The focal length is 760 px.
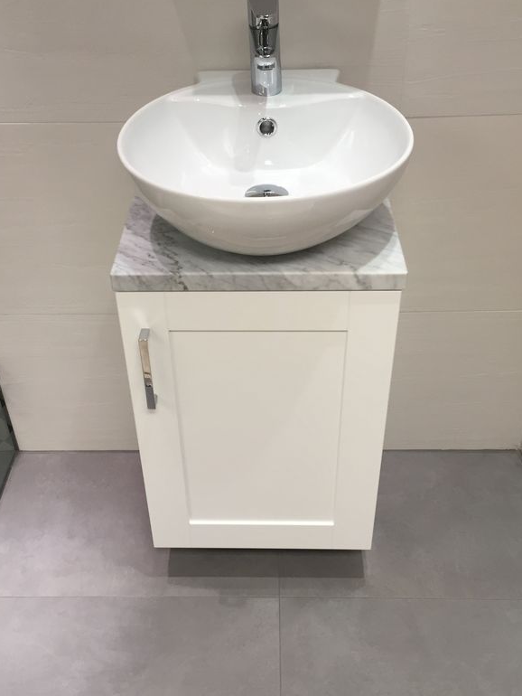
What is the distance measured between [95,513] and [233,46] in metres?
1.14

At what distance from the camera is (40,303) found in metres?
1.73

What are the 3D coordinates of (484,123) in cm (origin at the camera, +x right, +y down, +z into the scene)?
(44, -44, 148)

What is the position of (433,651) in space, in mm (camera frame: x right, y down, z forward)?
(357, 625, 1596)

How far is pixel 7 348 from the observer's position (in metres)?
1.81

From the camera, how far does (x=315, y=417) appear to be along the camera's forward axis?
1.38 metres

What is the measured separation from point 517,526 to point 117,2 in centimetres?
145

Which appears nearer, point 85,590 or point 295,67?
point 295,67

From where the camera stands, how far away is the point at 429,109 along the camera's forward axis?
1.46m

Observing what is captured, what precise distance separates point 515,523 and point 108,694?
999mm

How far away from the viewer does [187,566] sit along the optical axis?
5.76ft

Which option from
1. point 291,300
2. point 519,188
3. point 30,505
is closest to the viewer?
point 291,300

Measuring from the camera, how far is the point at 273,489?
1.50 m

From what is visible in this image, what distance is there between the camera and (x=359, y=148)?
4.39ft

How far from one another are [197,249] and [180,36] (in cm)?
43

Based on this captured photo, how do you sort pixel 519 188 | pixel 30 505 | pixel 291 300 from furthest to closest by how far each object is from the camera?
pixel 30 505 → pixel 519 188 → pixel 291 300

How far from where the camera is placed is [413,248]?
64.8 inches

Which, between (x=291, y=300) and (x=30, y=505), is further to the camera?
(x=30, y=505)

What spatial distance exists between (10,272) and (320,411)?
79 cm

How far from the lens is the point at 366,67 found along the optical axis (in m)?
1.41

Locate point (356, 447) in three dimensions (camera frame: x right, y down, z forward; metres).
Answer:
(0.18, 0.19, 1.42)

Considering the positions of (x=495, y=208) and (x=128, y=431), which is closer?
(x=495, y=208)

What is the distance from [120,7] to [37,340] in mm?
793
